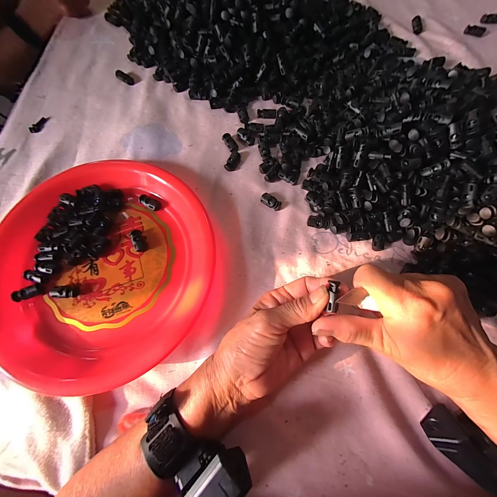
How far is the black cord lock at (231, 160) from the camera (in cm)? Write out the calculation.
Edge pixels: (238, 151), (227, 171)
Real size: about 3.1 cm
Apparent size = sqrt((238 - 227)^2 + (171 - 151)^2) = 23 px
Focal length: about 220 px
Distance from the camera = focal length * real size / apparent size = 220 * 3.1 / 23 = 29.7 cm
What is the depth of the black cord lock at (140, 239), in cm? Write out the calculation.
Edge pixels: (135, 229), (142, 252)
Real size: about 3.0 cm
Apparent size = sqrt((142 - 135)^2 + (252 - 229)^2) = 24 px
Distance from the camera = focal length * real size / apparent size = 220 * 3.0 / 24 = 27.5 cm
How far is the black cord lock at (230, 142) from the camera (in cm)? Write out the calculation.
Edge pixels: (224, 133), (235, 151)
Real size: about 3.0 cm
Apparent size = sqrt((235 - 224)^2 + (151 - 133)^2) = 21 px
Distance from the camera = focal length * real size / apparent size = 220 * 3.0 / 21 = 31.4 cm
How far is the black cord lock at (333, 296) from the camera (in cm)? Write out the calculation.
Edge pixels: (334, 280), (330, 313)
Real size: about 2.9 cm
Apparent size = sqrt((334 - 330)^2 + (313 - 280)^2) = 33 px
Distance from the camera = focal length * real size / apparent size = 220 * 2.9 / 33 = 19.3 cm
